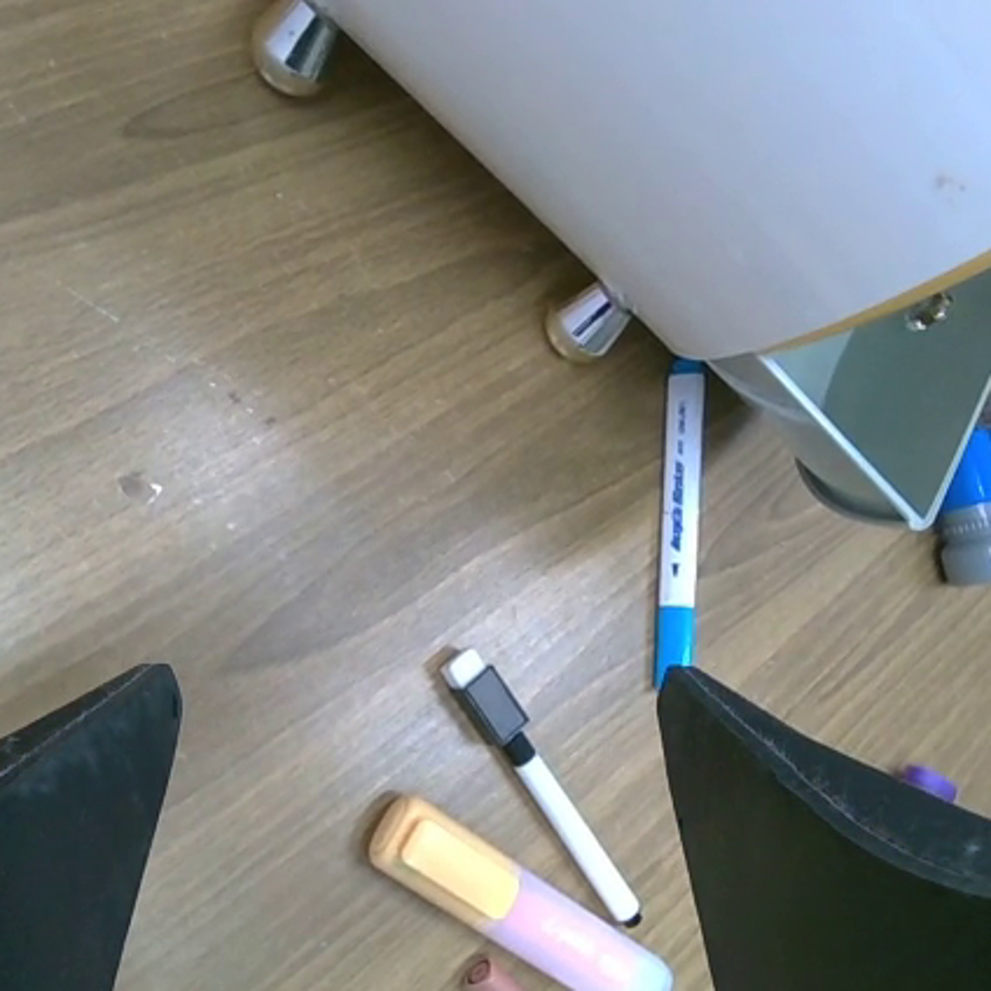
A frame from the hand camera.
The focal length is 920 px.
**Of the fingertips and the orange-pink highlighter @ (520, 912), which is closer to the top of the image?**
The fingertips are closer to the top edge than the orange-pink highlighter @ (520, 912).

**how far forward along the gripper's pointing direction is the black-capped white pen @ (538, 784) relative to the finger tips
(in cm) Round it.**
About 5 centimetres.

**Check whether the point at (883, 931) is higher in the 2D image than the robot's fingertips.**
No.

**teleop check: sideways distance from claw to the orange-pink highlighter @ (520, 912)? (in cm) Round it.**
3 centimetres right, more or less.

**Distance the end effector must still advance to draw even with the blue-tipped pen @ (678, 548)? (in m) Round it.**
Still 0.14 metres.

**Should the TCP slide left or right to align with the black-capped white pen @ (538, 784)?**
From what I can see, right.

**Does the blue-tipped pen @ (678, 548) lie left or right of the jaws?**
From what I can see, right.

